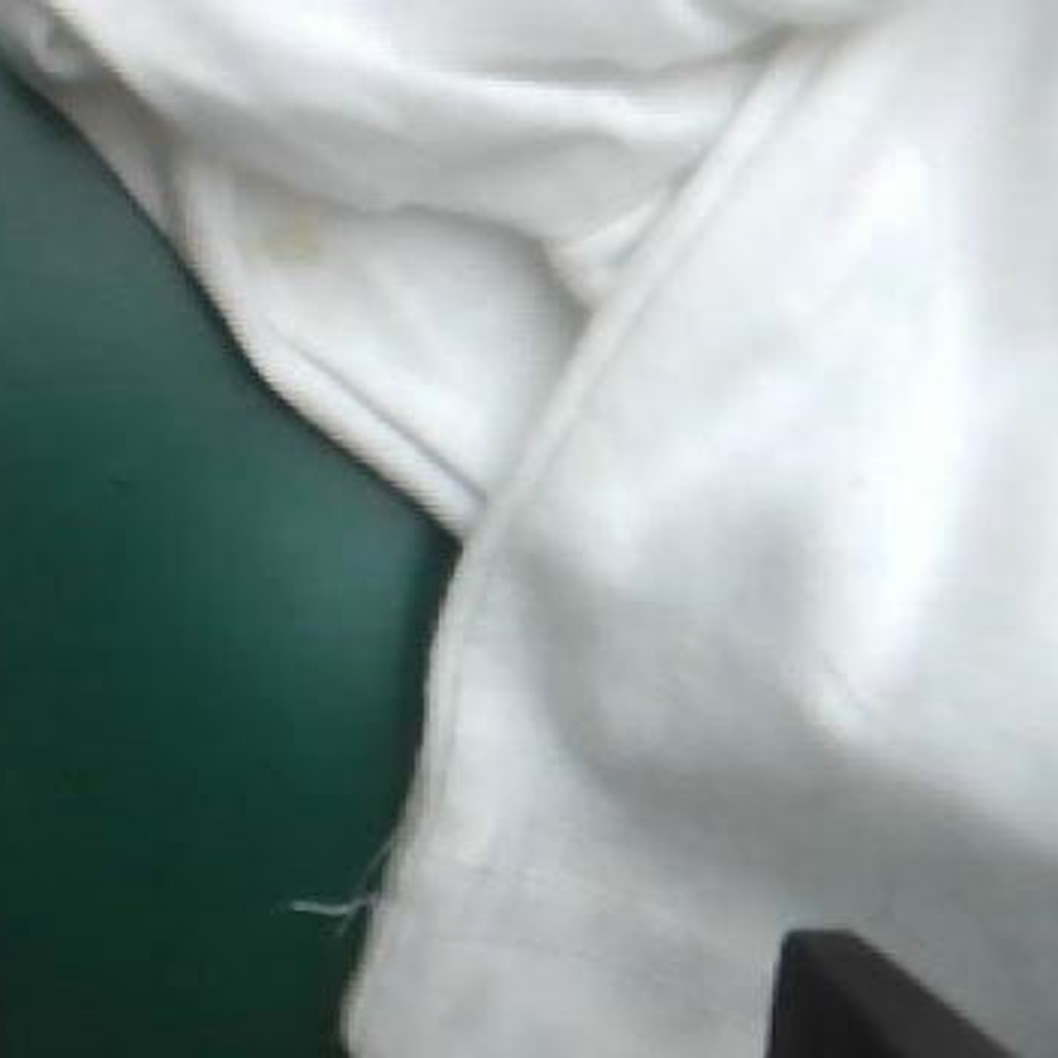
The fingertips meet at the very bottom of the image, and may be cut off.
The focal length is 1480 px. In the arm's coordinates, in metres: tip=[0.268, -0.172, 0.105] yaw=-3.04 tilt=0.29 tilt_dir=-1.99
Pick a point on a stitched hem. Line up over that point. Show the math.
Stitched hem: pixel (587, 903)
Going straight down, the gripper lands at: (350, 927)
Gap right in the picture ≈ 0.024 m
Gap up in the picture ≈ 0.002 m
Picture right, in the arm's axes = (cos(yaw), sin(yaw)) = (cos(-3.04), sin(-3.04)) = (-0.995, -0.101)
Picture up, in the arm's axes = (-sin(yaw), cos(yaw)) = (0.101, -0.995)
Move = gap right × picture right + gap up × picture up = 0.024 × (-0.995, -0.101) + 0.002 × (0.101, -0.995) = (-0.024, -0.004) m
Goal = tip + move = (0.268, -0.172) + (-0.024, -0.004) = (0.244, -0.176) m
Length of the move = √((-0.024)² + (-0.004)²) = 0.024 m
Lined up before moving (within 0.02 m)? 0.024 ≥ 0.02, so no
